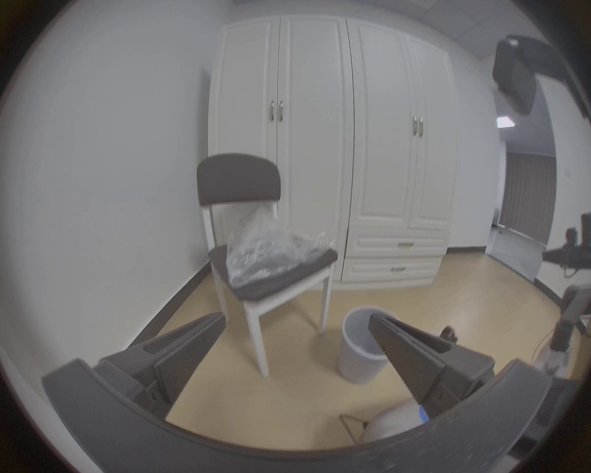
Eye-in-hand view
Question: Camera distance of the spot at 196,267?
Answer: Approx. 103.5 centimeters

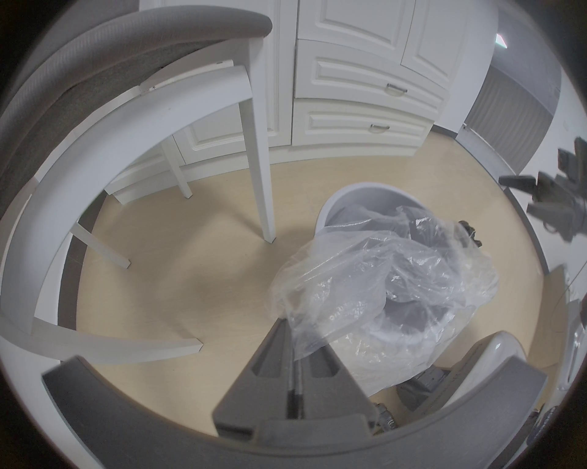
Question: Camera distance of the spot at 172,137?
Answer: Approx. 38.1 centimeters

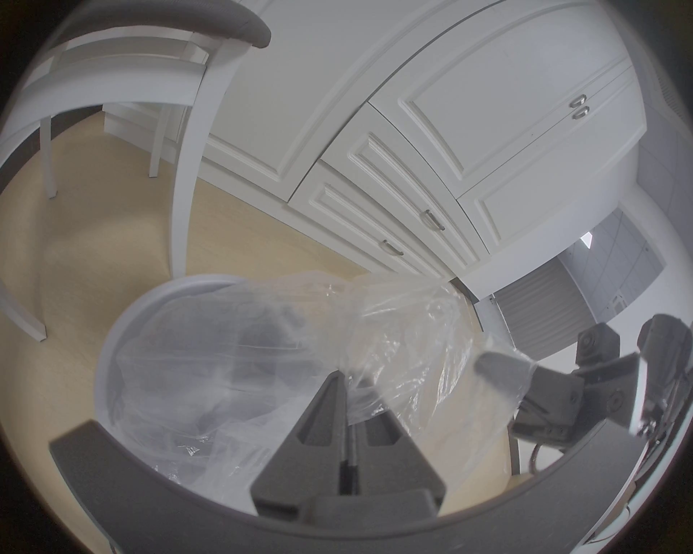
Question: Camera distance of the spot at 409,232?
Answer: Approx. 62.9 centimeters

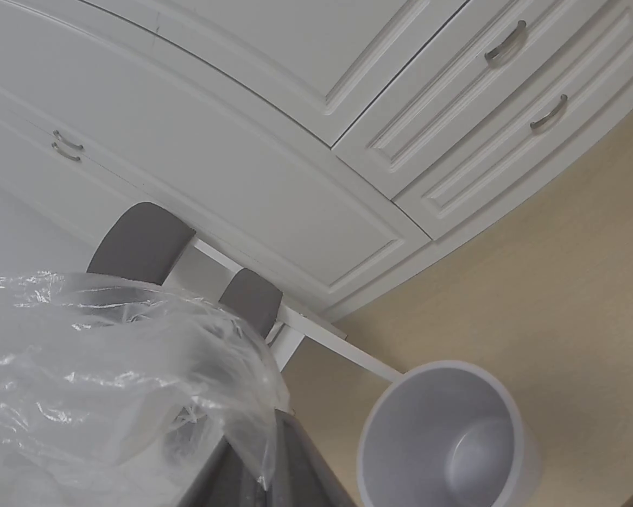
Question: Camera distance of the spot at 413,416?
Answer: Approx. 40.7 centimeters

